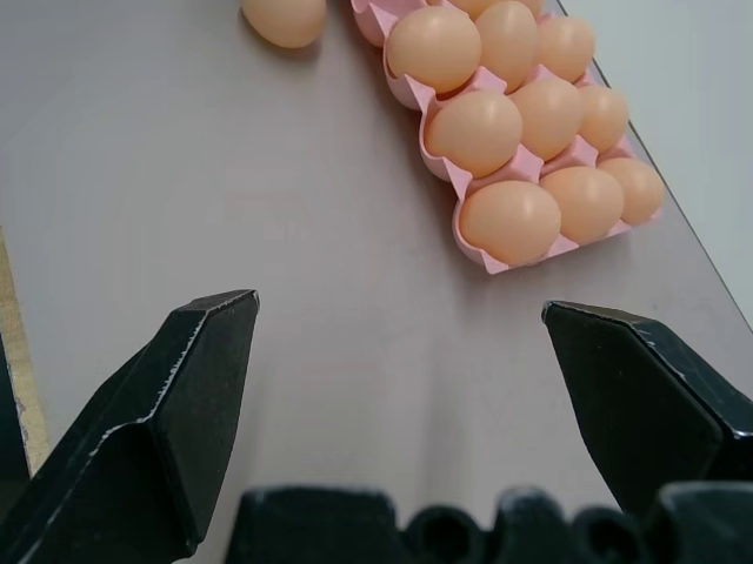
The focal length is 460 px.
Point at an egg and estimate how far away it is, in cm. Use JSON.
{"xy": [511, 217], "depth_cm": 20.3}
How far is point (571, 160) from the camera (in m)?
0.239
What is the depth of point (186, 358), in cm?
6.5
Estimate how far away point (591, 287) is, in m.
0.250
